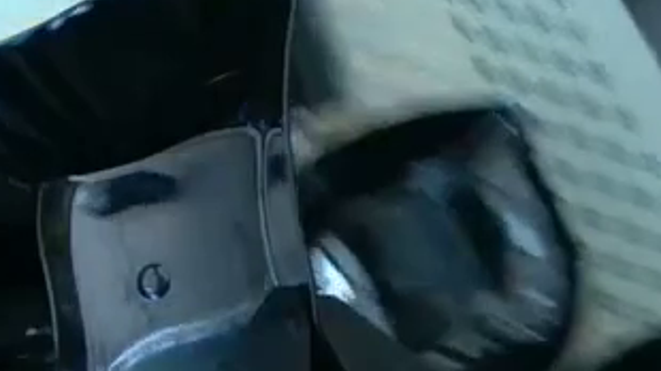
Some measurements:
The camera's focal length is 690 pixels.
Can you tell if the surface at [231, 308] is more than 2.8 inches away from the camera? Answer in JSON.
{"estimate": true}
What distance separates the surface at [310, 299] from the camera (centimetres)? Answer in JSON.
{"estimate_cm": 10.2}
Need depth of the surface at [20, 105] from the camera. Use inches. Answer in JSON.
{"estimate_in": 5.1}
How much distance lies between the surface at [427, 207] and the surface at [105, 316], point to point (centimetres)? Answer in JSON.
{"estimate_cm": 10.1}
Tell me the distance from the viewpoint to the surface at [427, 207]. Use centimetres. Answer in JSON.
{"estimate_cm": 20.0}
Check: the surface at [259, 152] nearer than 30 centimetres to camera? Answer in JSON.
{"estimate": true}
